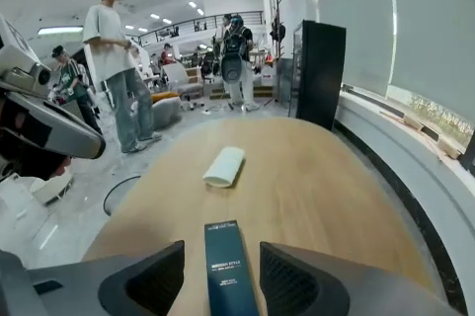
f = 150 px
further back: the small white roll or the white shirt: white shirt
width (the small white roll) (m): 0.053
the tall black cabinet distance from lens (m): 1.003
